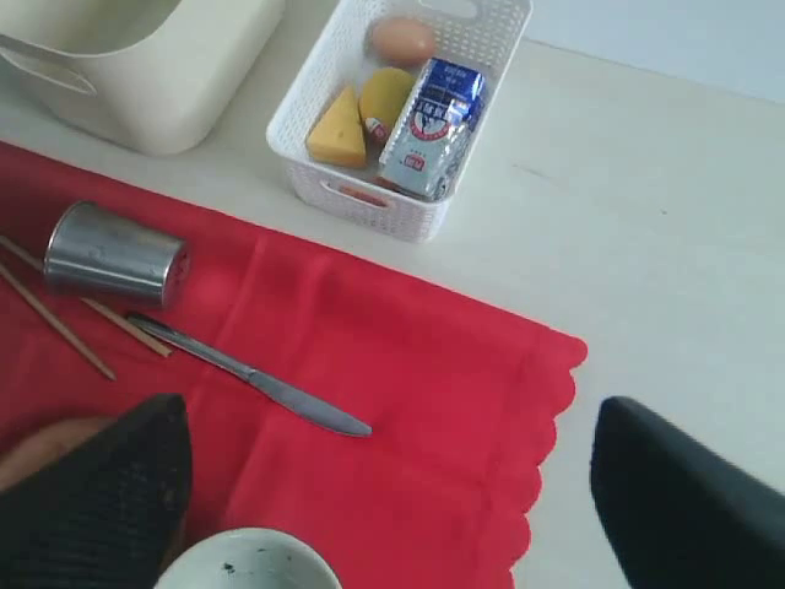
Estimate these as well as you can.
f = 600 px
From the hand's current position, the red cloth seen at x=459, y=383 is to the right.
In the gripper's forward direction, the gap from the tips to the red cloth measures 0.293 m.
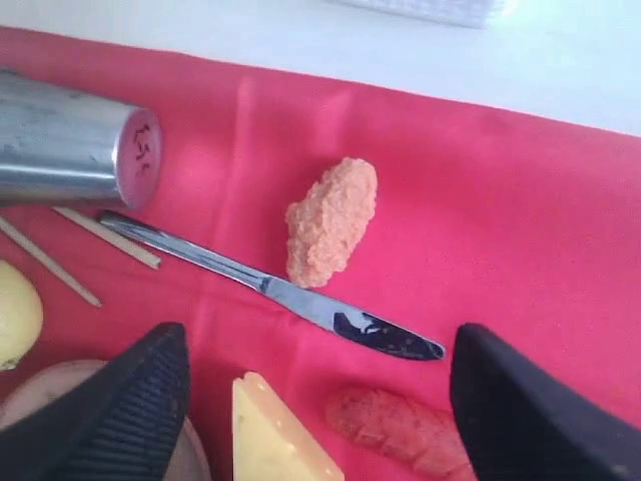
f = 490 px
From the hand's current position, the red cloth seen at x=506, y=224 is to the right.
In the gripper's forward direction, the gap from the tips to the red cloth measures 0.128 m.
